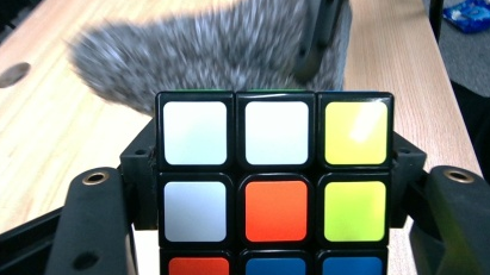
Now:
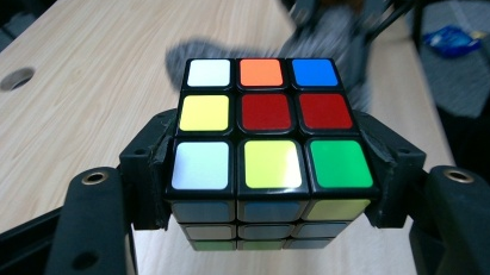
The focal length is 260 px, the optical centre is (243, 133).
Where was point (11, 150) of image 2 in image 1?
[8, 148]
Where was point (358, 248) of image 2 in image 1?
hidden
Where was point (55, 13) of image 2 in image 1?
[51, 5]
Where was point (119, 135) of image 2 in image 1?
[114, 129]
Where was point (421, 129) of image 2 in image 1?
[439, 113]
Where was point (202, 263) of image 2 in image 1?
hidden
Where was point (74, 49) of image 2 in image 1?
[69, 41]
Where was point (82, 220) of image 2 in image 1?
on the gripper
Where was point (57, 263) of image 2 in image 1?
on the gripper
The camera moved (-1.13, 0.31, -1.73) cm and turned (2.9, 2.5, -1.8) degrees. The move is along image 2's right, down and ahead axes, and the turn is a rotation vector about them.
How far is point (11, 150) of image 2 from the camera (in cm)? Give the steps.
In image 1: (8, 148)
Lens distortion: small
With the camera's turn undone = (8, 148) rotated by (-2.9, -2.5, 1.8) degrees = (-15, 154)
Shift in x = -15 − 11 = -26 px
Pixels from centre = -15 − 243 = -258 px
Depth = (focal length × move right − pixels from centre × move ahead) / shift = (260 × (-1.13) − (-258) × (-1.73)) / (-26) = (-293.8 − 446.34) / (-26) = -740.14 / (-26) = 28.5 cm
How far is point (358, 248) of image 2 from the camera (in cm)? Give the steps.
In image 1: hidden, so can't triangulate
Depth by eye ≈ 17.8 cm
